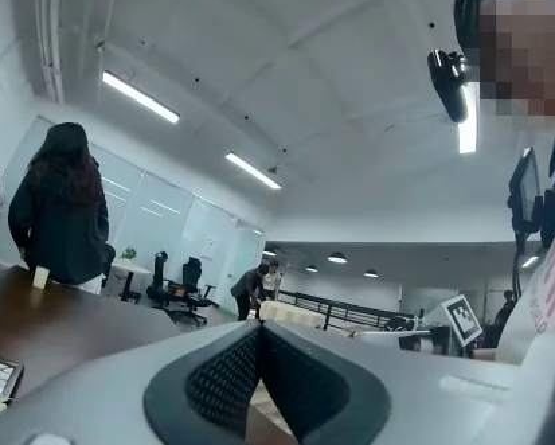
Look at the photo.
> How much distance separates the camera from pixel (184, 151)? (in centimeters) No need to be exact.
380 cm, roughly.
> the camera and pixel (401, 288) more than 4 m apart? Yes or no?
Yes
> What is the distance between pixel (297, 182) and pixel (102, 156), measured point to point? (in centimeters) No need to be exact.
That's roughly 422 cm.
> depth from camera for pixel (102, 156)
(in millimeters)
2651 mm or so.
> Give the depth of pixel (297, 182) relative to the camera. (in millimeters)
Somewhere near 5050 mm.
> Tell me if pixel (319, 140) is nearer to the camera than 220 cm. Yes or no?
No
